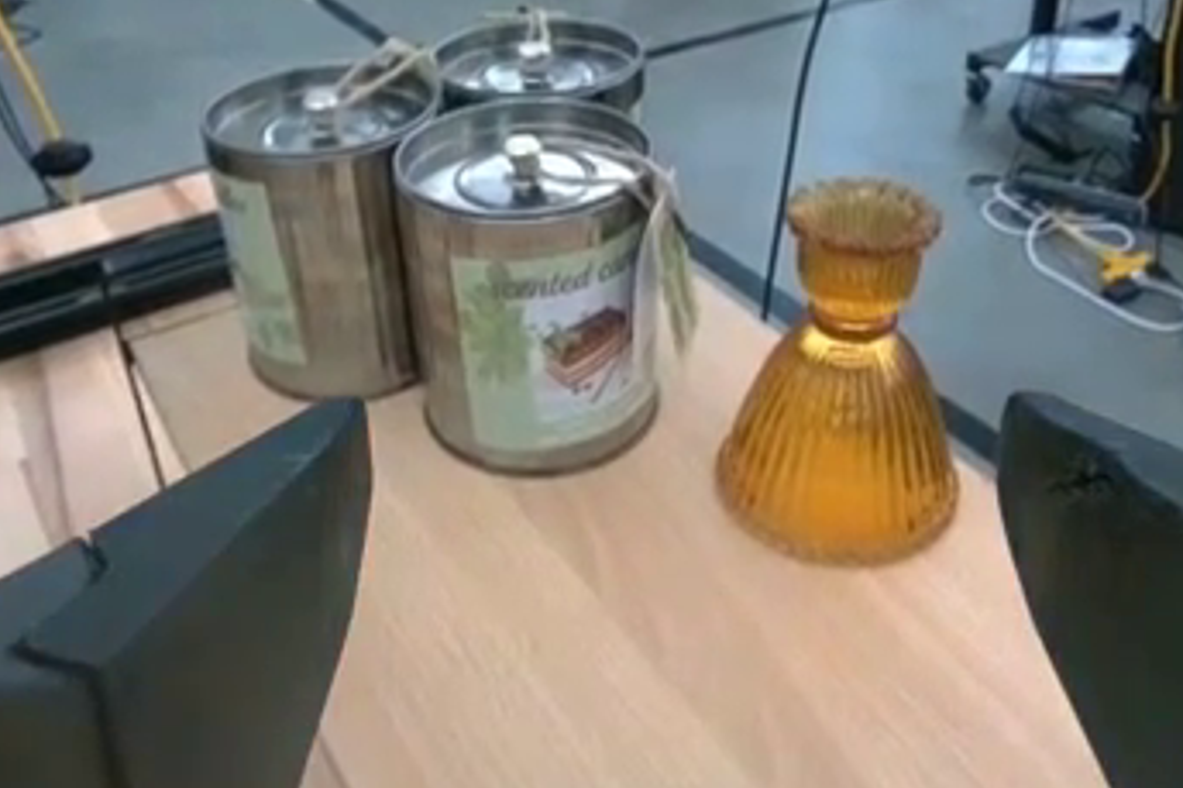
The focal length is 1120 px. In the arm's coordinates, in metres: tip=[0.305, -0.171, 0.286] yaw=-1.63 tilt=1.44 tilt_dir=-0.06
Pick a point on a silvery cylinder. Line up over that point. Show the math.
Silvery cylinder: at (521, 204)
Spot straight below the gripper: below the picture
Error right in the picture ≈ -0.029 m
Error up in the picture ≈ 0.185 m
Picture right, in the arm's axes = (cos(yaw), sin(yaw)) = (cos(-1.63), sin(-1.63)) = (-0.059, -0.998)
Picture up, in the arm's axes = (-sin(yaw), cos(yaw)) = (0.998, -0.059)
Move = error right · picture right + error up · picture up = -0.029 · (-0.059, -0.998) + 0.185 · (0.998, -0.059) = (0.186, 0.018) m
Target = tip + move = (0.305, -0.171) + (0.186, 0.018) = (0.491, -0.153) m
Distance to move = √(0.186² + 0.018²) = 0.187 m
Already lined up (within 0.02 m)? 0.187 ≥ 0.02, so no
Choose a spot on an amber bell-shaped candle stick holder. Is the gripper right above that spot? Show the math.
Amber bell-shaped candle stick holder: at (837, 466)
Spot straight below the gripper: below the picture
Error right in the picture ≈ 0.054 m
Error up in the picture ≈ 0.151 m
Picture right, in the arm's axes = (cos(yaw), sin(yaw)) = (cos(-1.63), sin(-1.63)) = (-0.059, -0.998)
Picture up, in the arm's axes = (-sin(yaw), cos(yaw)) = (0.998, -0.059)
Move = error right · picture right + error up · picture up = 0.054 · (-0.059, -0.998) + 0.151 · (0.998, -0.059) = (0.148, -0.063) m
Target = tip + move = (0.305, -0.171) + (0.148, -0.063) = (0.453, -0.234) m
Distance to move = √(0.148² + (-0.063)²) = 0.161 m
Lined up (within 0.02 m)? 0.161 ≥ 0.02, so no
